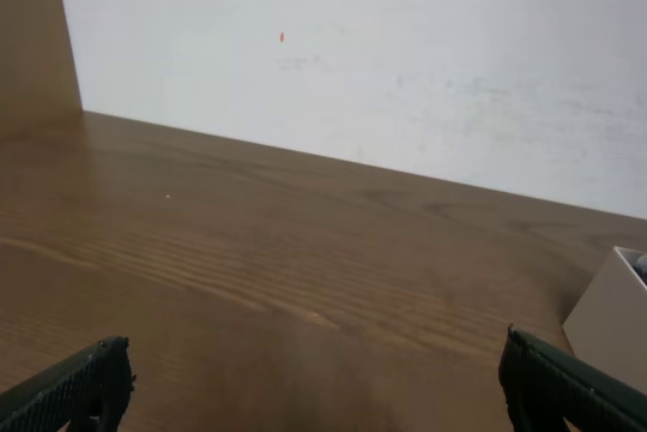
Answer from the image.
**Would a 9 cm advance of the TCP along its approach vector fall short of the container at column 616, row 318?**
Yes

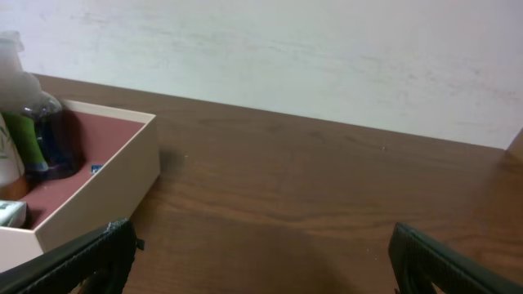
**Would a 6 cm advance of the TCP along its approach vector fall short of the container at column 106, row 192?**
Yes

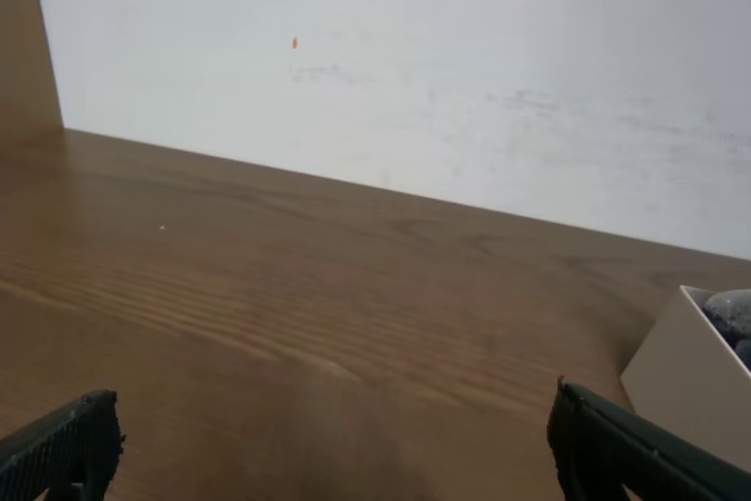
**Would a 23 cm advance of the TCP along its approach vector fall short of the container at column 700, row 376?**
No

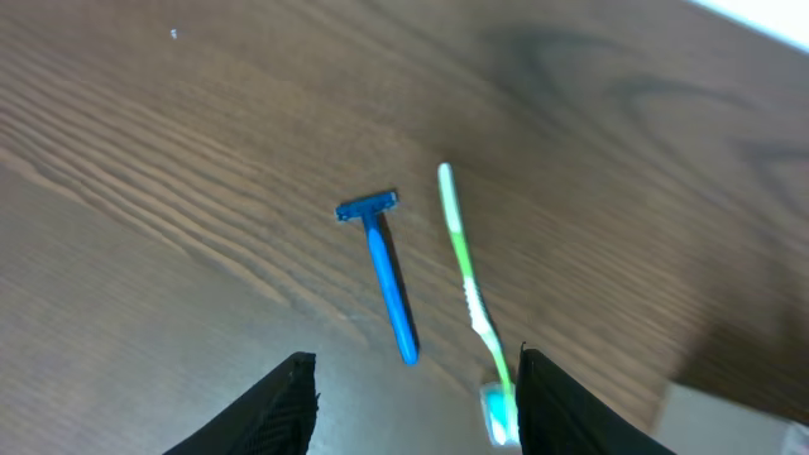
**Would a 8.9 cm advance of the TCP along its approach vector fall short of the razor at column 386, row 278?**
Yes

